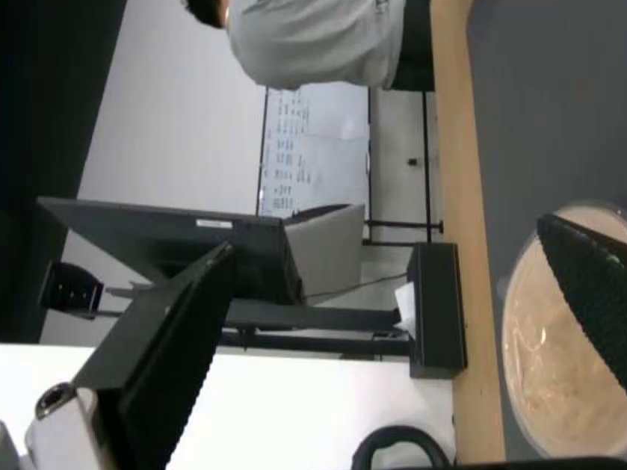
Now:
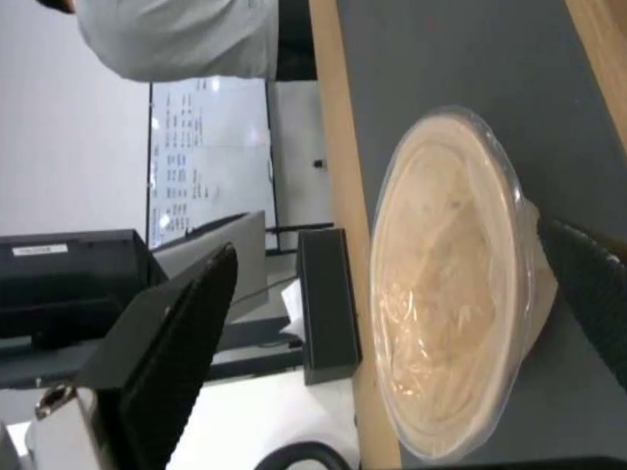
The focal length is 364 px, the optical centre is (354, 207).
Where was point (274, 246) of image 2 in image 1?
[367, 236]
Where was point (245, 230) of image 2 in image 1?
[346, 220]
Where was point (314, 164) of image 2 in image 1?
[409, 161]
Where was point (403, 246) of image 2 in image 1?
[542, 291]
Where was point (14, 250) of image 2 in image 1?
[197, 221]
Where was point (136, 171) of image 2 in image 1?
[251, 151]
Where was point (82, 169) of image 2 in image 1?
[209, 144]
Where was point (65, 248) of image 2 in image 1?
[230, 225]
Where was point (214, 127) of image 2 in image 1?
[320, 118]
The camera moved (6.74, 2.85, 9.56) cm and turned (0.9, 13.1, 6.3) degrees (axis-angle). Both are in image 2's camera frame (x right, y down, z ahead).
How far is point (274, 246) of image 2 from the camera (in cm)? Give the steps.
Same point in image 1: (367, 236)
Lens distortion: small, but non-square pixels can throw off triangulation
Depth ~ 286.7 cm
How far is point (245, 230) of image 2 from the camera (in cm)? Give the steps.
Same point in image 1: (346, 220)
Lens distortion: small
Without the rotation = (346, 220) rotated by (-0.9, -13.1, -6.3) degrees = (263, 232)
Shift in x = 263 - 245 = 18 px
Pixels from centre = 263 - 354 = -91 px
Depth = (focal length * move right - pixels from centre * move ahead) / shift = (364 * 6.74 - (-91) * 9.56) / 18 = (2453.36 - (-869.96)) / 18 = 3323.32 / 18 = 184.6 cm
